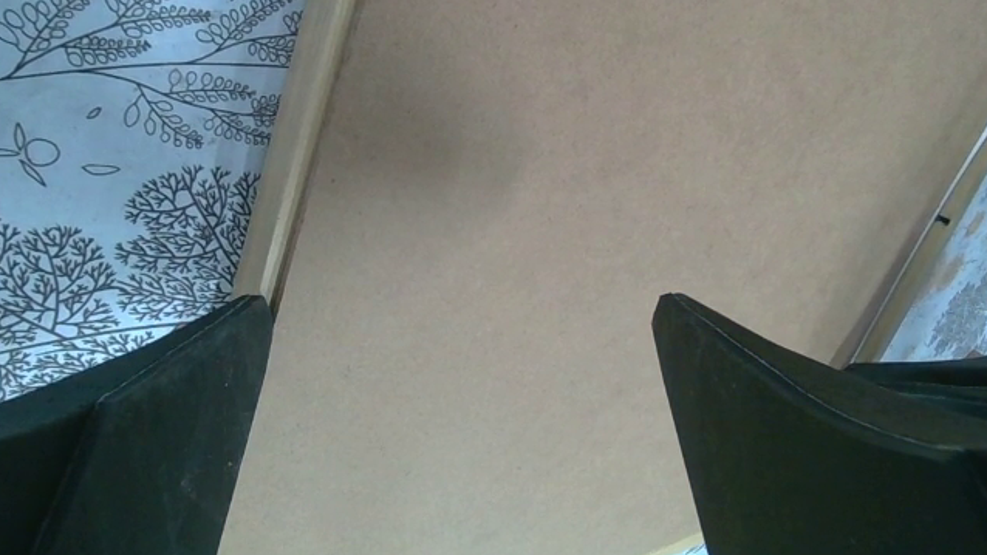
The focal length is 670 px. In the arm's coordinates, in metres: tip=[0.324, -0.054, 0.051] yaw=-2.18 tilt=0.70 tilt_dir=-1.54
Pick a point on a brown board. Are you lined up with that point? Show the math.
Brown board: pixel (696, 33)
Spot straight below the gripper: (388, 233)
Offset right in the image ≈ 0.109 m
Offset up in the image ≈ 0.041 m
Image right, in the arm's axes = (cos(yaw), sin(yaw)) = (cos(-2.18), sin(-2.18)) = (-0.572, -0.820)
Image up, in the arm's axes = (-sin(yaw), cos(yaw)) = (0.820, -0.572)
Move = offset right × image right + offset up × image up = 0.109 × (-0.572, -0.820) + 0.041 × (0.820, -0.572) = (-0.029, -0.113) m
Target = tip + move = (0.324, -0.054) + (-0.029, -0.113) = (0.295, -0.167) m
Distance to move = √((-0.029)² + (-0.113)²) = 0.117 m
Lined up (within 0.02 m)? 0.117 ≥ 0.02, so no
